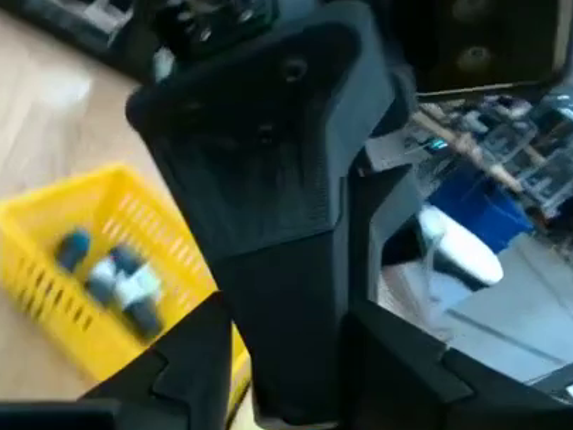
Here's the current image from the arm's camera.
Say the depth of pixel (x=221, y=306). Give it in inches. 3.7 in or so.
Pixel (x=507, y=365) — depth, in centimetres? The depth is 271.8 cm.
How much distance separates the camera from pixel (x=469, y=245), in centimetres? About 184.6 cm.
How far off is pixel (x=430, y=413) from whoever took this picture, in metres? I'd say 0.064 m.
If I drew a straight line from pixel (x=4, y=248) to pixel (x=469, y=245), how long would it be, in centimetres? 182.8 cm or so.
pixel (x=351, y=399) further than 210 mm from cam no
